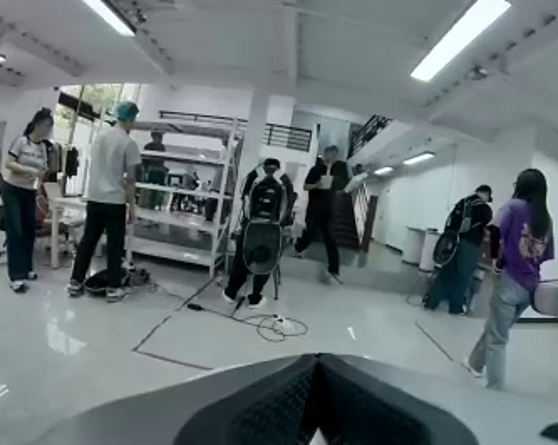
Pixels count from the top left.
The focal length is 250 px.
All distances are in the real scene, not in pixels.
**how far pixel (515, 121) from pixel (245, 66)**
4014 mm.

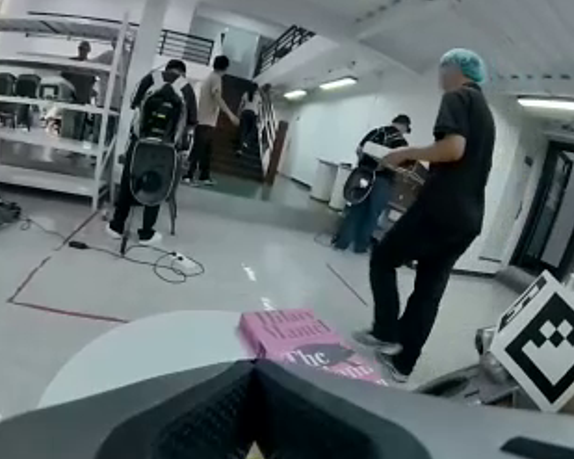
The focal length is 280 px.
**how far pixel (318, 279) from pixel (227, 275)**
874 mm.

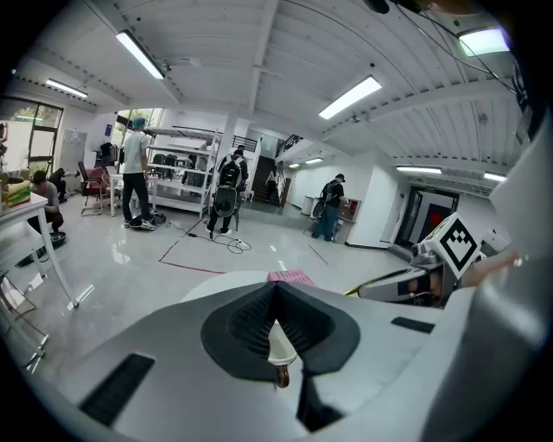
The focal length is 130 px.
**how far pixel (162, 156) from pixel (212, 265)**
2799 mm.

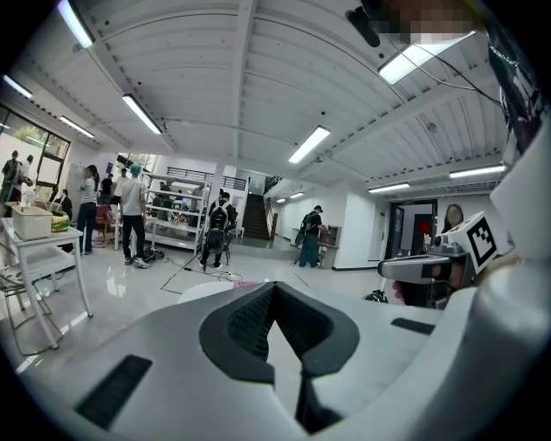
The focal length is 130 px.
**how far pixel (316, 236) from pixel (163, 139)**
4695 mm.

